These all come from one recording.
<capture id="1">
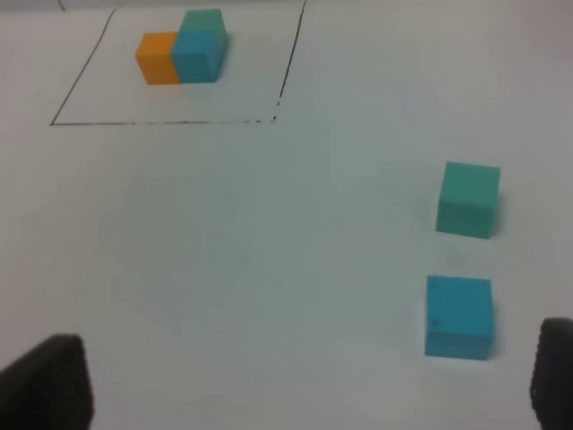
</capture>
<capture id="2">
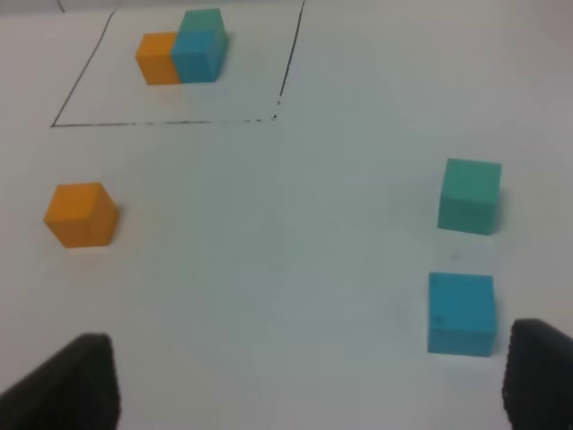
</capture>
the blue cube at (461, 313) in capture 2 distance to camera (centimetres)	34
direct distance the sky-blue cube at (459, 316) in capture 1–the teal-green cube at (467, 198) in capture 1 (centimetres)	9
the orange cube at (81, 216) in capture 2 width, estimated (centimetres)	6
